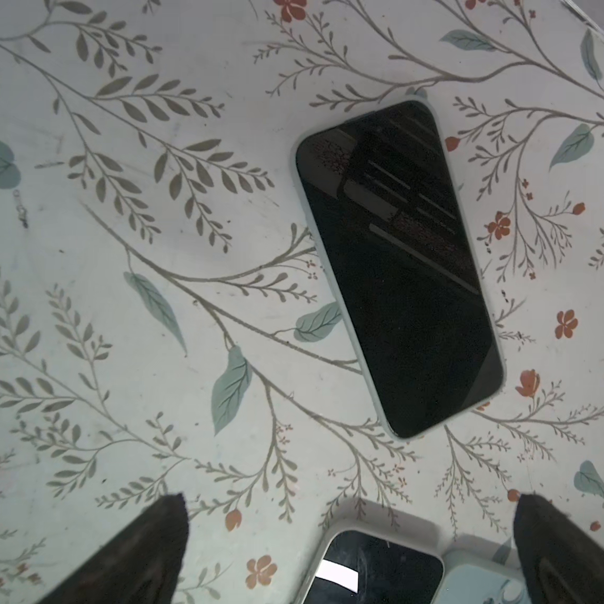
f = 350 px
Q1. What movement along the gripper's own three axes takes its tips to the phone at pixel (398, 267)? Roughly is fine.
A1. 25 mm right, 29 mm up, 103 mm forward

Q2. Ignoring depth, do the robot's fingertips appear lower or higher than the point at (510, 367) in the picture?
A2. lower

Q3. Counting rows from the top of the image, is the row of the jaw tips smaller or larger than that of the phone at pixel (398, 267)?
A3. larger

